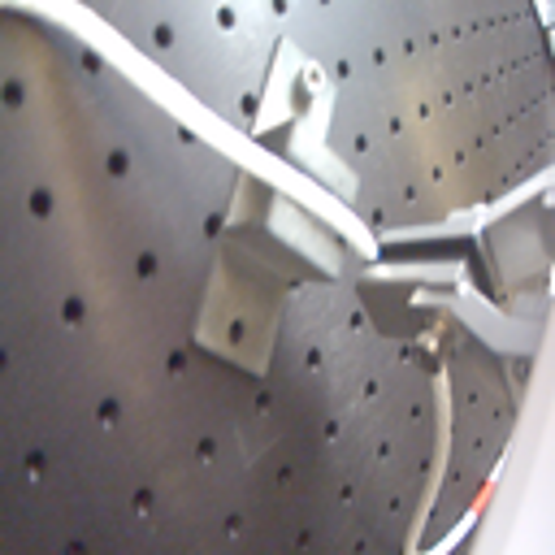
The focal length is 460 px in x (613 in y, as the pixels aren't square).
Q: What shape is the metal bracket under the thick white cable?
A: It is a bent strip with flat ends and a raised middle.
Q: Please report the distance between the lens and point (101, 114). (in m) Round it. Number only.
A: 0.12
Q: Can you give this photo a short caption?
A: Metal bracket and cables on a perforated board
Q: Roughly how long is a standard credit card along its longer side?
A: A standard credit card is about 8.6 centimetres long.
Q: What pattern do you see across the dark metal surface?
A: It has a regular grid of small round holes.
